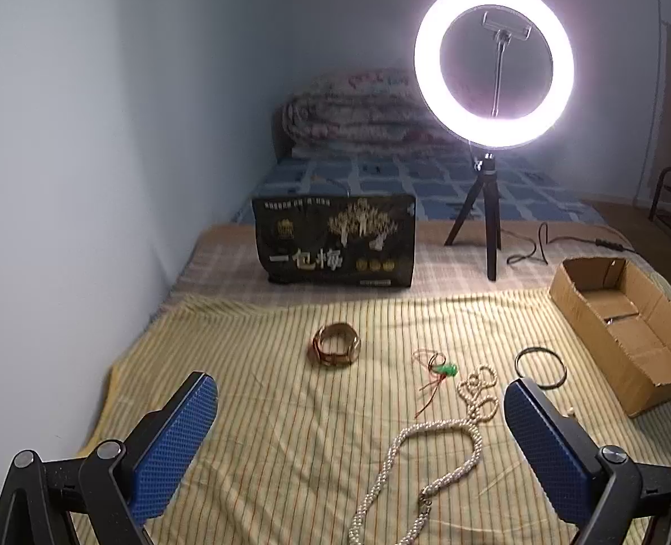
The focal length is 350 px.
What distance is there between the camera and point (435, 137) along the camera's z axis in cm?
119.6

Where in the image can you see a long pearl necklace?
(415,487)

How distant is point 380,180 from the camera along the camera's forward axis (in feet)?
3.32

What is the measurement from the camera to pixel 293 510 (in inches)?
10.16

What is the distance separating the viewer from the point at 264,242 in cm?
52.3

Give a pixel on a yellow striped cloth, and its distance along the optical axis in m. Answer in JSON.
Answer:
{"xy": [255, 464], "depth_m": 0.297}

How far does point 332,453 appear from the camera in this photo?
307 millimetres

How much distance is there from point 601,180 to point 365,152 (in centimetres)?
160.7

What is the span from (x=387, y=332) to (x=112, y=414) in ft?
1.22

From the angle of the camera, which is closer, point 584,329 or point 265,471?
point 265,471

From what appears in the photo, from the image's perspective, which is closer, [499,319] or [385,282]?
[499,319]

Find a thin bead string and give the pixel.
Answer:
(479, 394)

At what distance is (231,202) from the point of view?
843 millimetres

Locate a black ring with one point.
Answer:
(540, 368)

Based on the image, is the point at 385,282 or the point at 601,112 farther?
the point at 601,112

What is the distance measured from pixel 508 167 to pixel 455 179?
1.066ft

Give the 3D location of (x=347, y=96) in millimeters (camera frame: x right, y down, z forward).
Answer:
(37, -627, 1127)

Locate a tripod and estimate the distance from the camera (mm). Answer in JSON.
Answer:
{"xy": [491, 205], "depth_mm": 519}

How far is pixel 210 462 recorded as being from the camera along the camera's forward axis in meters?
0.30

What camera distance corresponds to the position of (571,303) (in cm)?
40.1

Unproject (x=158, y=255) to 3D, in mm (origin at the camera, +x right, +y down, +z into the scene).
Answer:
(-296, -29, 528)

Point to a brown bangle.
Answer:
[336,344]

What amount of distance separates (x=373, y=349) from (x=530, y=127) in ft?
1.35
